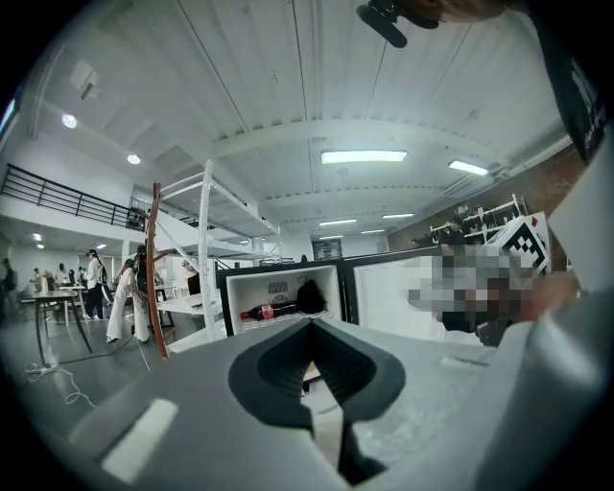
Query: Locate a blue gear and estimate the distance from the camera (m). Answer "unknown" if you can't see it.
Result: unknown
